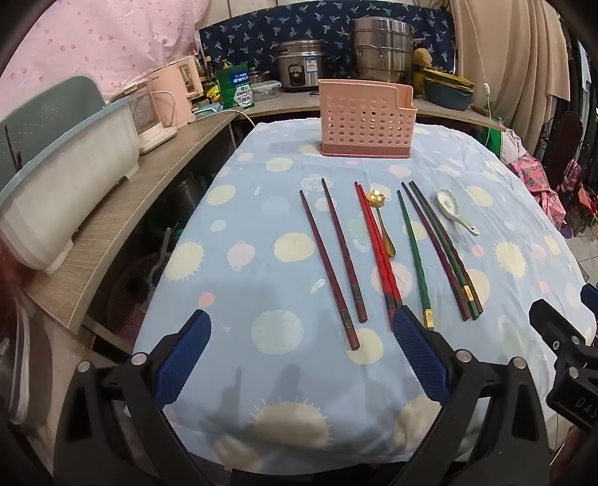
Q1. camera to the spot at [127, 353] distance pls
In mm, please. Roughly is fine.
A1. around 290 mm

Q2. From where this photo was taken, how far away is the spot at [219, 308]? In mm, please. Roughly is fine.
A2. around 223 mm

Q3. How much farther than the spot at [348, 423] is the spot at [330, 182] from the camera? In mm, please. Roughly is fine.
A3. around 217 mm

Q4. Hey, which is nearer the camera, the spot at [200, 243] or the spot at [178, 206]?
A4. the spot at [200, 243]

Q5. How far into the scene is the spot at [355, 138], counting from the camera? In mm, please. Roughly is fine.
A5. around 389 mm

